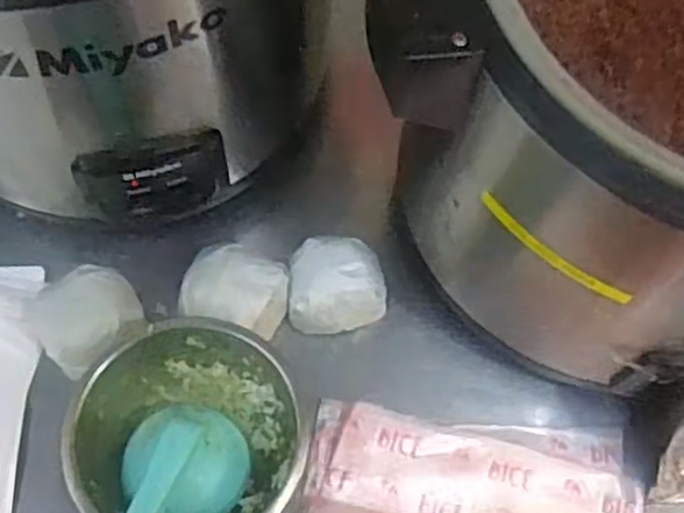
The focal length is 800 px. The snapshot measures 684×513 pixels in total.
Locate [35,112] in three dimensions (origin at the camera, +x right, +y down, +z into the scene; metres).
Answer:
(-0.224, -0.105, 0.593)

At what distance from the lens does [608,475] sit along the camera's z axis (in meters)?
0.641

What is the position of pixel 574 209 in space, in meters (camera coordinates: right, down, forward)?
(0.170, -0.034, 0.592)

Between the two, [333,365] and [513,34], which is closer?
[513,34]

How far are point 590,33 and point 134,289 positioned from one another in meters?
0.430

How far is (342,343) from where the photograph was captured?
683 millimetres

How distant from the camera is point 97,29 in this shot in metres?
0.563

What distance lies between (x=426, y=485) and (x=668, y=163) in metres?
0.346

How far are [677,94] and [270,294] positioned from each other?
1.180ft

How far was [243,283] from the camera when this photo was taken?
2.136ft

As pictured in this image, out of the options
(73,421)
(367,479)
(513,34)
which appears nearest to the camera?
(513,34)

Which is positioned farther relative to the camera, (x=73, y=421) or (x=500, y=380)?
(x=500, y=380)

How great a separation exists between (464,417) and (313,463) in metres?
0.140

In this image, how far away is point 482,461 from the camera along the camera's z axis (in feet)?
2.082

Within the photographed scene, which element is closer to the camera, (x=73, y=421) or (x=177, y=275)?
(x=73, y=421)

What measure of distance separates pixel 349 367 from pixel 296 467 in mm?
131

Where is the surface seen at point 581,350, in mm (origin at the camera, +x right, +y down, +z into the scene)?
(189, 75, 635)

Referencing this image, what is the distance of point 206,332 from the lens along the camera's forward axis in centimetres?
62.0

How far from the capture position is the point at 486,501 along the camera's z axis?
2.067 feet

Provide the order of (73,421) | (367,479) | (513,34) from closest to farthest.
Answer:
(513,34) → (73,421) → (367,479)

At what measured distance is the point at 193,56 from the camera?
23.61 inches

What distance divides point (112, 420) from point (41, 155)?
8.36 inches

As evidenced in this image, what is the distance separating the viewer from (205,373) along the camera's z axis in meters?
0.641
